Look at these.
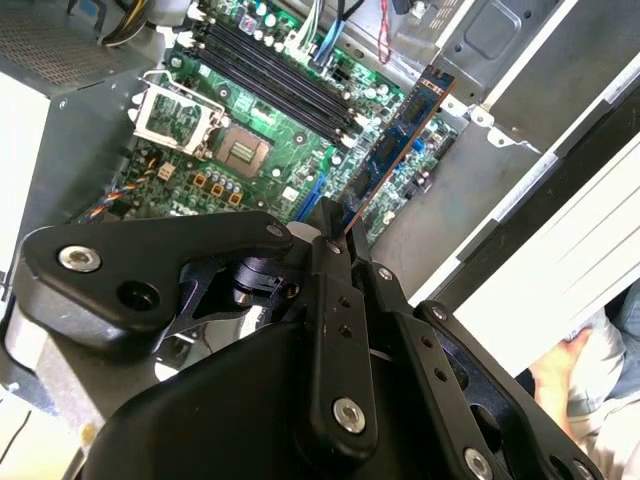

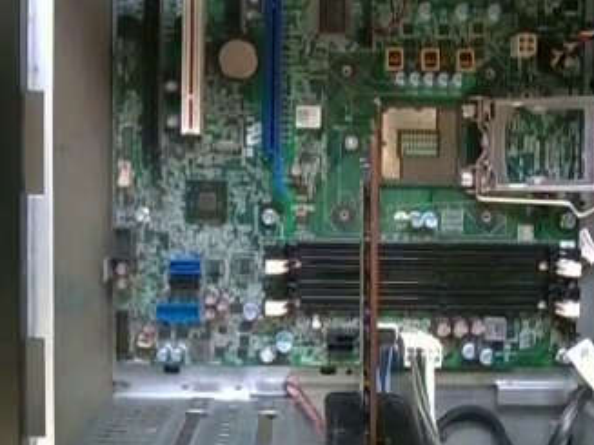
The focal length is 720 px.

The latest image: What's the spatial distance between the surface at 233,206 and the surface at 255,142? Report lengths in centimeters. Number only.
3.5
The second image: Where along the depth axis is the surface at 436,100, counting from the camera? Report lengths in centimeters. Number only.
36.9
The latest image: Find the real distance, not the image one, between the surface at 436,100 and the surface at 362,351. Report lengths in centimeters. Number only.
13.6
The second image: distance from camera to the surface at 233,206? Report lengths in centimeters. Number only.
37.5
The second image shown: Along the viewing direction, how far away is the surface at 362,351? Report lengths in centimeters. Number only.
37.9
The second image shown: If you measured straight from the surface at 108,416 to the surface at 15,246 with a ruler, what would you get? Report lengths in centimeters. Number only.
16.5
